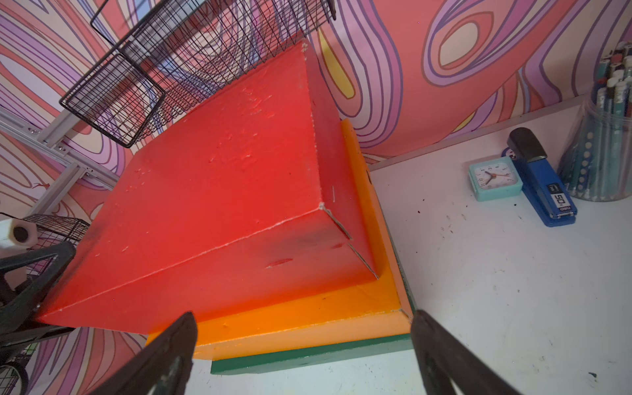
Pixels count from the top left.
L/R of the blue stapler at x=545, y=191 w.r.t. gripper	right
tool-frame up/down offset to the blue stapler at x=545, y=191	54 millimeters down
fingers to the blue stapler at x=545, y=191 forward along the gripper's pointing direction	244 millimeters
